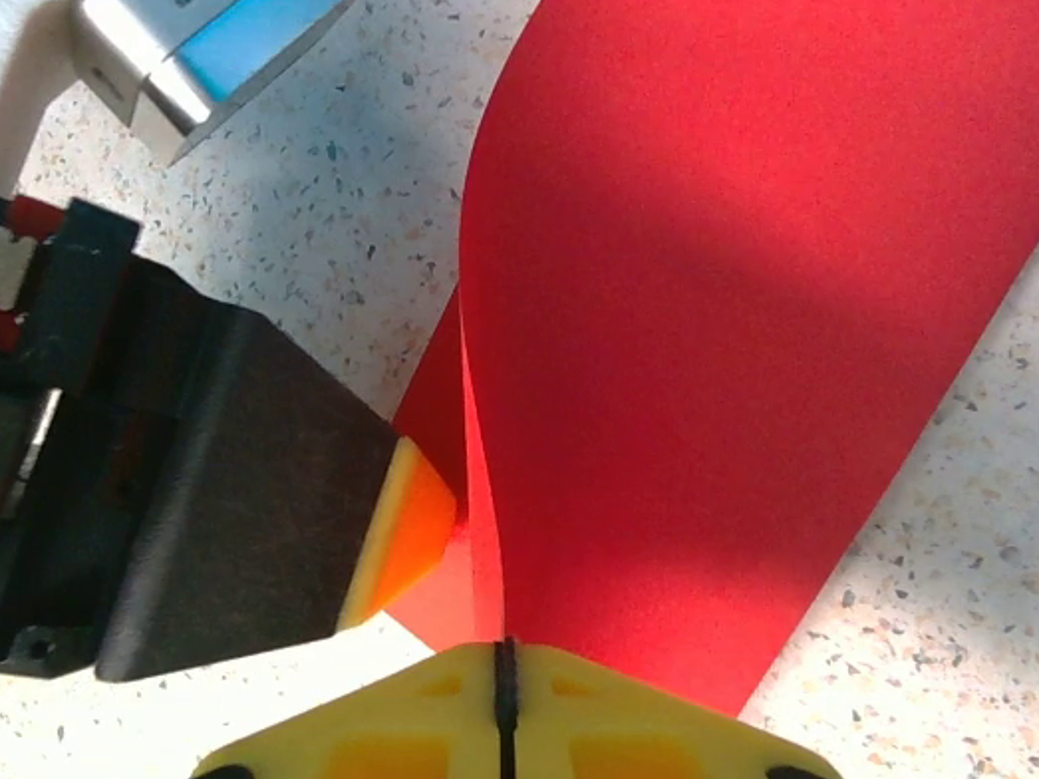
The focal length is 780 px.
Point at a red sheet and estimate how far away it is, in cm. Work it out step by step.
Position in the image: (781, 144)
Edges: (502, 77), (961, 362)
Apparent span = sqrt((961 - 502)^2 + (362 - 77)^2) = 540 px
Actual span ≈ 10.7 cm
Distance = focal length * actual span / apparent span = 780 * 10.7 / 540 = 15.5 cm
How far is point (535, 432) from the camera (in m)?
0.164
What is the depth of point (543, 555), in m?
0.160
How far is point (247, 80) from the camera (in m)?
0.114
